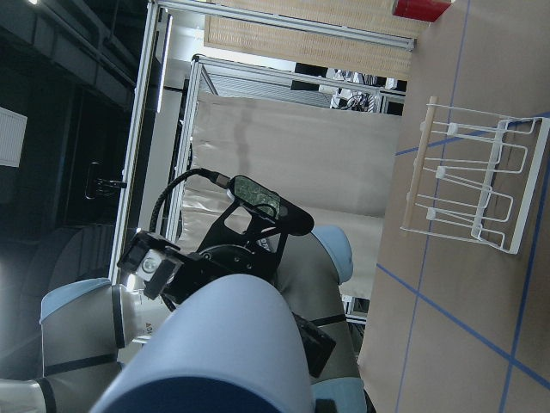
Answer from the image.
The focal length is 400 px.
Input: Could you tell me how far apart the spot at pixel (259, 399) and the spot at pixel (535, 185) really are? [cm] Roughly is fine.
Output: 65 cm
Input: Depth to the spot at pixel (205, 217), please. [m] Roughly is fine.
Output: 1.93 m
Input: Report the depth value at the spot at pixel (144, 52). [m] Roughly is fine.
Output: 1.38 m
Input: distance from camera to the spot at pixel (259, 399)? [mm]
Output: 154 mm
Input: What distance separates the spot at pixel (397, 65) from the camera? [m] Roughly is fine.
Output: 1.79 m
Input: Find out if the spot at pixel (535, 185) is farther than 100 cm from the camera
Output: No
